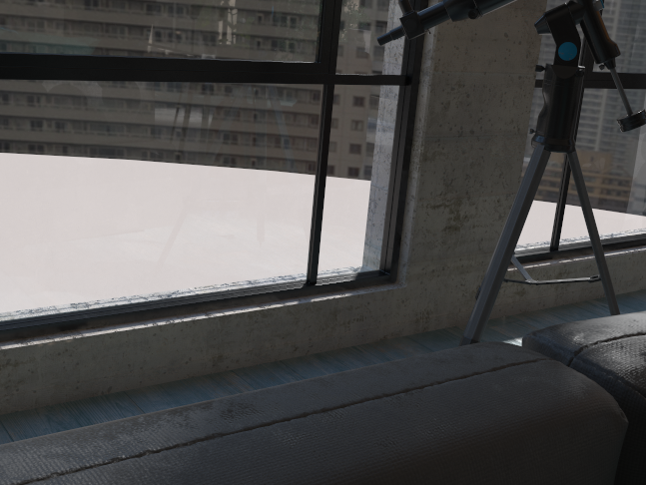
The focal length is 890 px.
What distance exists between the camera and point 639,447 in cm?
97

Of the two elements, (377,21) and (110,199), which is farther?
(377,21)

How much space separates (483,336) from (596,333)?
187 centimetres

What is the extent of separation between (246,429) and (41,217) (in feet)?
4.99

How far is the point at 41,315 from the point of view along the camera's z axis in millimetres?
2201

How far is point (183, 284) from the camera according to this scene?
7.91ft

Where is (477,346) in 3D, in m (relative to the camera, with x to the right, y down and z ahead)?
(0.17, 0.12, 0.99)

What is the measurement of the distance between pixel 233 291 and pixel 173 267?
8.4 inches

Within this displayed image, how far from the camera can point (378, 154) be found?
8.79 ft

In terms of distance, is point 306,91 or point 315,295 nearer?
point 306,91

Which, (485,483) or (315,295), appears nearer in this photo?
(485,483)

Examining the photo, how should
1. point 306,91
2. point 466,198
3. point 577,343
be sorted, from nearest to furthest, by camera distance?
point 577,343 < point 306,91 < point 466,198

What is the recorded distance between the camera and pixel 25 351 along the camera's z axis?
83.7 inches

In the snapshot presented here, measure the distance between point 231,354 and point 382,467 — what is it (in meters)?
1.77

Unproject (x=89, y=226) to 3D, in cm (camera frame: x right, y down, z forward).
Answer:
(-58, -4, 221)

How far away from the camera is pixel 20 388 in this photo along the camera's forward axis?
2145mm

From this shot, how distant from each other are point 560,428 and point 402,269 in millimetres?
1955

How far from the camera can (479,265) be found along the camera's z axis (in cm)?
297

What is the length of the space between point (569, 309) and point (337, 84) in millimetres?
1332

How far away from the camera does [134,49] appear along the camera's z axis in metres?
2.14

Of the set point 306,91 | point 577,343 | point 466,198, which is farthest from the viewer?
point 466,198

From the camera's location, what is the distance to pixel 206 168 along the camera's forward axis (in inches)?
92.5

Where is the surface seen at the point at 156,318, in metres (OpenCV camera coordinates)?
(-0.44, 0.20, 2.36)
